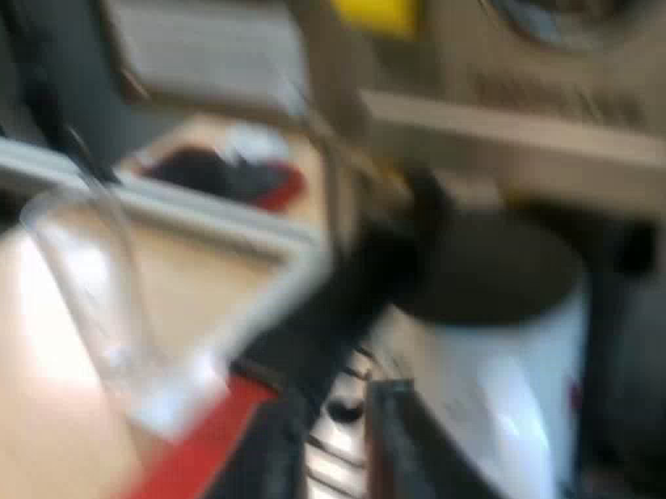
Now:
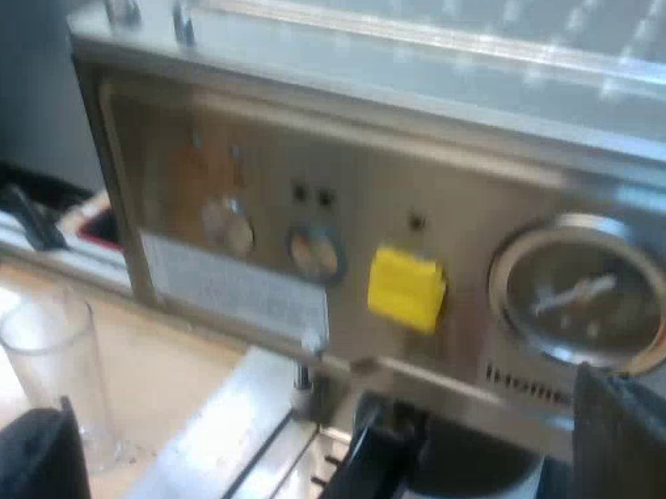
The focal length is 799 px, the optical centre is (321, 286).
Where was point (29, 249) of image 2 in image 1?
[83, 188]
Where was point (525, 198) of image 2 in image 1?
out of view
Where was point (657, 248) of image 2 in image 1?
out of view
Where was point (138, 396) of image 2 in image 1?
[183, 317]
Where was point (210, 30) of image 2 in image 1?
out of view
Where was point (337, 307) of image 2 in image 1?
[313, 39]
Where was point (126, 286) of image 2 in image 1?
[175, 215]
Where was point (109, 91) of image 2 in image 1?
out of view
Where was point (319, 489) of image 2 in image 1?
[355, 380]
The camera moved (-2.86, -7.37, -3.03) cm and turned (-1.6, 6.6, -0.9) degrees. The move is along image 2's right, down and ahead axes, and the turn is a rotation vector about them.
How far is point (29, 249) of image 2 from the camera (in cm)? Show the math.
In image 1: (83, 188)
Lens distortion: small
With the camera's turn undone = (83, 188) rotated by (1.6, -6.6, 0.9) degrees = (-21, 156)
Disparity in y = 156 − 249 = -93 px
Pixels from centre = 156 − 286 = -130 px
Depth = (focal length × move down − pixels from centre × move ahead) ÷ disparity = (799 × (-7.37) − (-130) × (-3.03)) ÷ (-93) = (-5888.63 − 393.9) ÷ (-93) = -6282.53 ÷ (-93) = 67.6 cm
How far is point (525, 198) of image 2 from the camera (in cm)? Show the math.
In image 1: out of view, so can't triangulate
Estimated depth ≈ 18.2 cm
